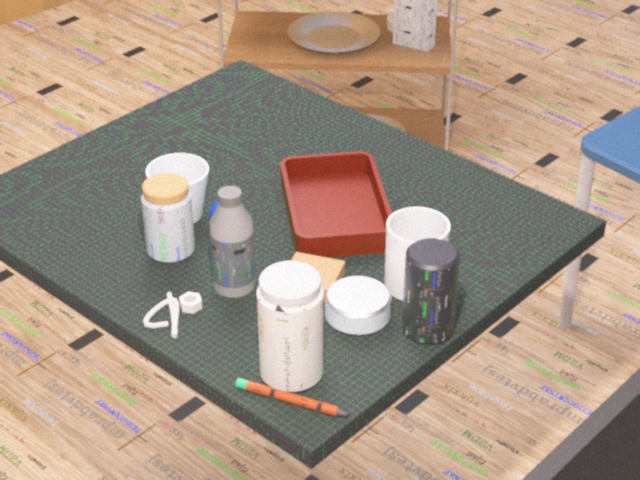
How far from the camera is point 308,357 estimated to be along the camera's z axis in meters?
1.45

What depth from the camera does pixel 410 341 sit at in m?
1.55

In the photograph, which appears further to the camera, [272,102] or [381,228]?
[272,102]

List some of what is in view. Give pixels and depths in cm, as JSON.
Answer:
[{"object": "jar", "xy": [290, 326], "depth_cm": 141.1}]

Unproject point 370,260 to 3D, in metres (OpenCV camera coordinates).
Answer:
(0.069, 0.028, 1.692)

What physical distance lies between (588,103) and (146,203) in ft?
6.88

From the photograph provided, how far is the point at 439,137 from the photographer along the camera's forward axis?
129.09 inches

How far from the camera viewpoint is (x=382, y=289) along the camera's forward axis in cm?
158.2

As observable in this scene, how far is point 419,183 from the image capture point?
6.070ft

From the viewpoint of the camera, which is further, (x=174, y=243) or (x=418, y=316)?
(x=174, y=243)

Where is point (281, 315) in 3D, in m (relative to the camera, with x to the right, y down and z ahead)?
(-0.044, 0.086, 1.403)

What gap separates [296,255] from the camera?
65.54 inches

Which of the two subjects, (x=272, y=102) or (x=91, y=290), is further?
(x=272, y=102)

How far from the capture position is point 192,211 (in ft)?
5.73

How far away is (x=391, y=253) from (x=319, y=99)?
0.54m

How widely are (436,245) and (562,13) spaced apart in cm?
261.1

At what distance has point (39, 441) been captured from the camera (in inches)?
93.80

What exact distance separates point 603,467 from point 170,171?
79.6cm
